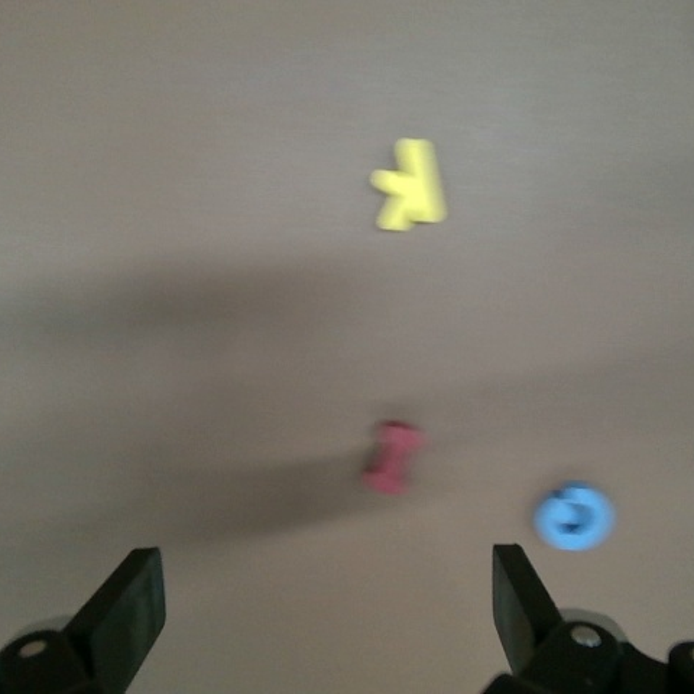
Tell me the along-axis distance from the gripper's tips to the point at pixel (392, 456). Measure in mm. 93 mm
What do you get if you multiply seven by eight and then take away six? Fifty.
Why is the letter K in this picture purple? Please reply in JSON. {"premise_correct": false, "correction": "The K-shaped piece is yellow, not purple."}
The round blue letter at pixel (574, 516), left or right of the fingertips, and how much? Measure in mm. right 112 mm
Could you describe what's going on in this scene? A few small, colourful letter-like pieces lie spread out on a plain, pale surface. Two dark gripper fingers reach in from the bottom corners, and soft shadows fall across the surface. The picture is somewhat blurry.
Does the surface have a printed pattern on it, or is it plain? It looks plain, with only soft shadows across it.
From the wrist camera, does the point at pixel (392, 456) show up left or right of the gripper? right
